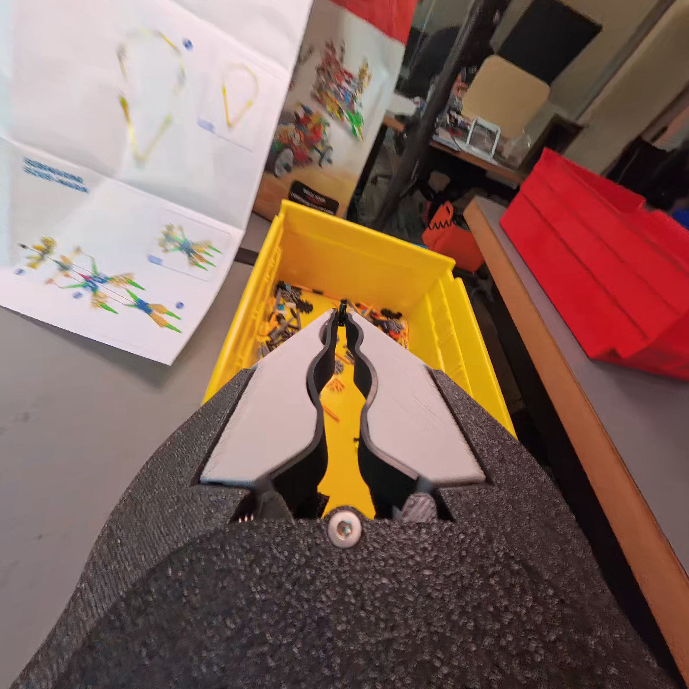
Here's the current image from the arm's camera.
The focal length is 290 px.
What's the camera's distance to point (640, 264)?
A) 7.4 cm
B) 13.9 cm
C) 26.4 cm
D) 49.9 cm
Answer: C
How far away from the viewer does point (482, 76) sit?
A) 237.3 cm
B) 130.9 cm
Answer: B
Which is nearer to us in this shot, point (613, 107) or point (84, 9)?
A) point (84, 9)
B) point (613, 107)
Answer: A
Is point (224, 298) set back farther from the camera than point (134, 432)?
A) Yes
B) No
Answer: A
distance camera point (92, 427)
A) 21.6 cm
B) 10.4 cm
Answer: A
